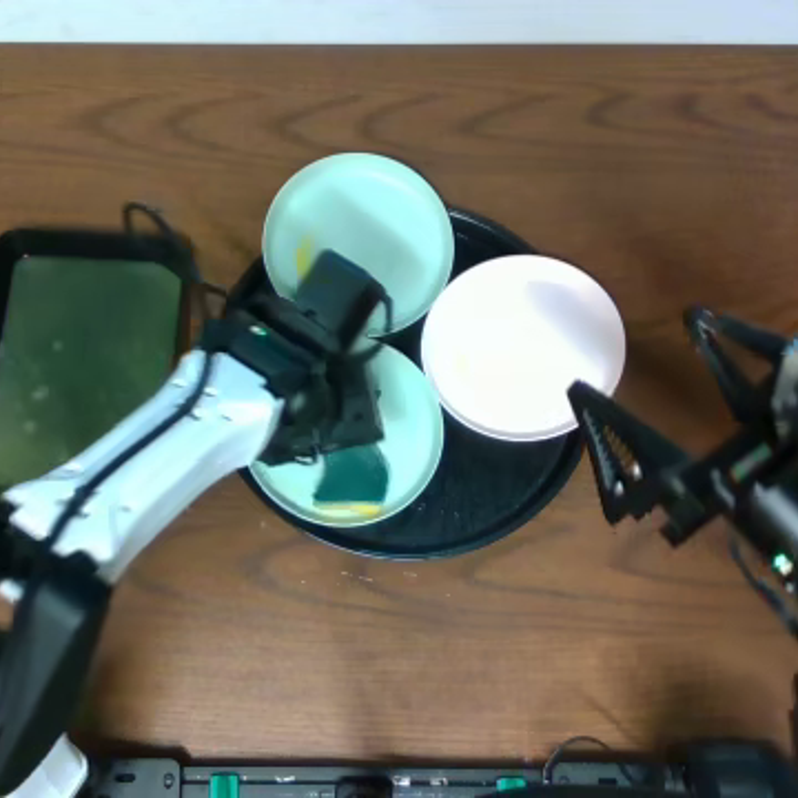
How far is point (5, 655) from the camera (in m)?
0.440
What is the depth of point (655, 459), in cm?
50.9
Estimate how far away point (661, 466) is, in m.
0.504
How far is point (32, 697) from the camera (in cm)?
43.7
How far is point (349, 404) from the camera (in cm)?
77.1
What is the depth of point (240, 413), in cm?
56.1
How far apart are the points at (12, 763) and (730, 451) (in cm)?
37.7
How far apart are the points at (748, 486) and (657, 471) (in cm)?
4.5
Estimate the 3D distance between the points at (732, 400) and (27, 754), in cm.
44.0
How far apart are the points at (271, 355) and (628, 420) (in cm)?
20.5
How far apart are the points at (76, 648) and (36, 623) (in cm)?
2.2
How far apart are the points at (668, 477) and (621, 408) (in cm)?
4.8
